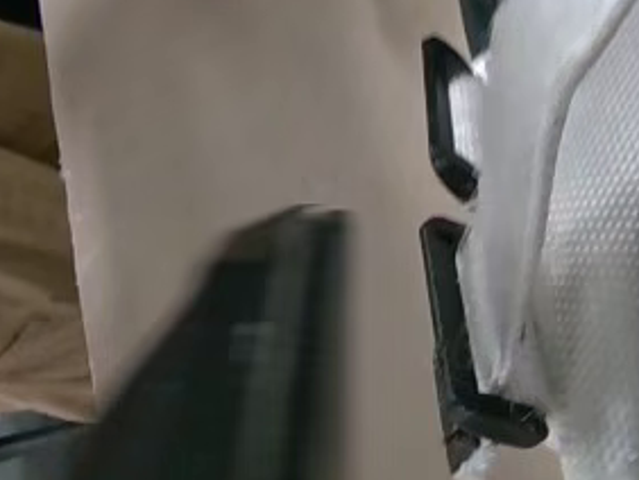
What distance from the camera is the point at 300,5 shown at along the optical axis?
0.254 m

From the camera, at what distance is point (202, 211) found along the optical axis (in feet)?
0.872

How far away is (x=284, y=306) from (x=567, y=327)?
4.3 cm

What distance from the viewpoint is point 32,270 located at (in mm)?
735

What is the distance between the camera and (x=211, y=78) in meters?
0.278

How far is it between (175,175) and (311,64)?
0.063 m

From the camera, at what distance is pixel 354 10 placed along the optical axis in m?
0.237

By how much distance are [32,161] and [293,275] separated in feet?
2.376

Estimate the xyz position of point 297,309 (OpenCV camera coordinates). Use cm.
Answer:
(-0.2, 0.6, 7.6)

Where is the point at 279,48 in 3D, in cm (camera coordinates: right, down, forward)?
(-1.1, -5.6, 25.7)

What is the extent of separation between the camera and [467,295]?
0.107 metres

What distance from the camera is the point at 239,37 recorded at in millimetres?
272

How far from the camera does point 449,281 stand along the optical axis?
111 mm

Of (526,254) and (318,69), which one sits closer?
(526,254)

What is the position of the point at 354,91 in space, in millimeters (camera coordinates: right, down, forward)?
(9, -39, 230)

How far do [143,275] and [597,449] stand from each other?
0.202 metres

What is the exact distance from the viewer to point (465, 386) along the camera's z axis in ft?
0.346

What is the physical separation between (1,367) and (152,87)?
0.502 metres

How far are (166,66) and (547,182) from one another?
0.735ft
